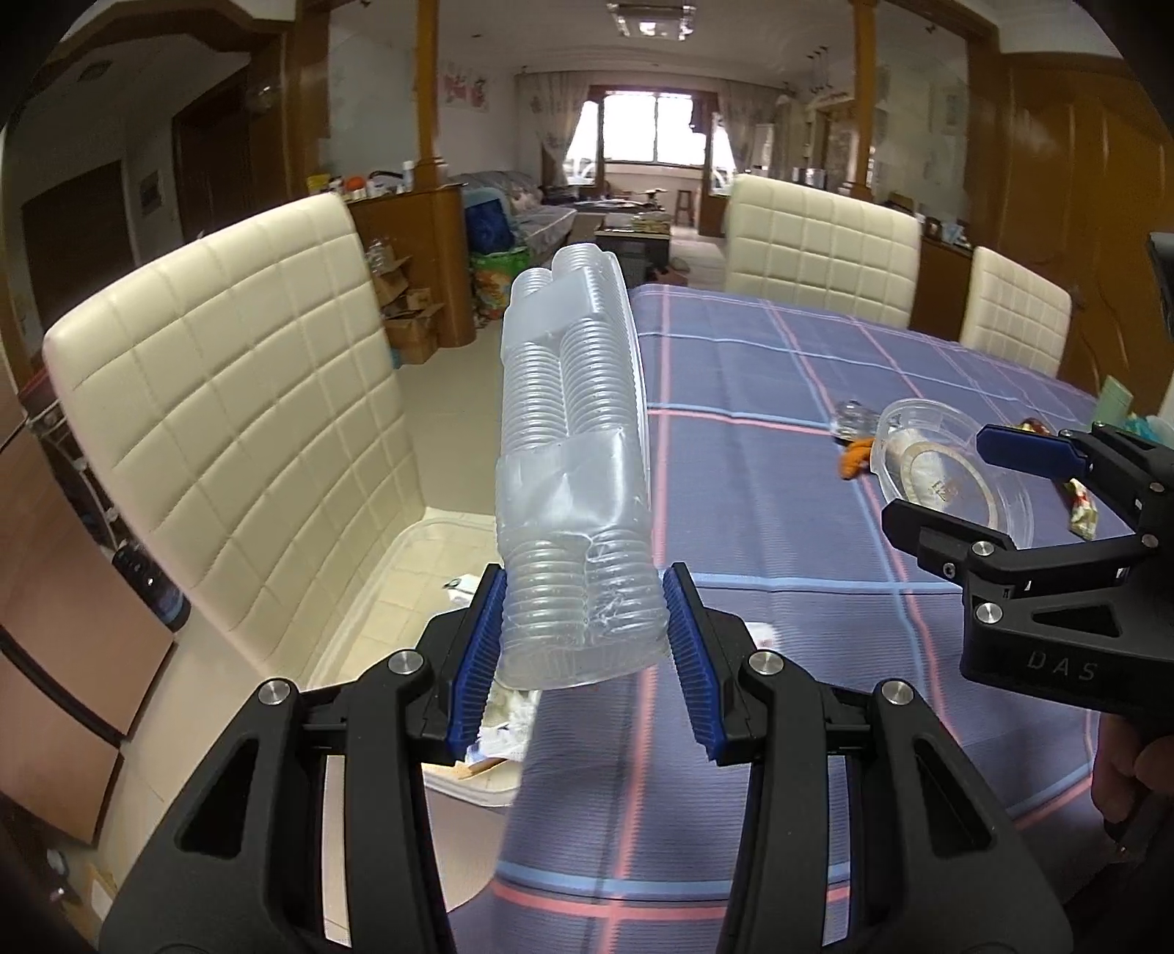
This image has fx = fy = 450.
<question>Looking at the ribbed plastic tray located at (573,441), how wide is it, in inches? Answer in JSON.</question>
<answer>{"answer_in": 1.8}</answer>
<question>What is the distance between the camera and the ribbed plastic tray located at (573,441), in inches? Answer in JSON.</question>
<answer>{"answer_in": 5.4}</answer>
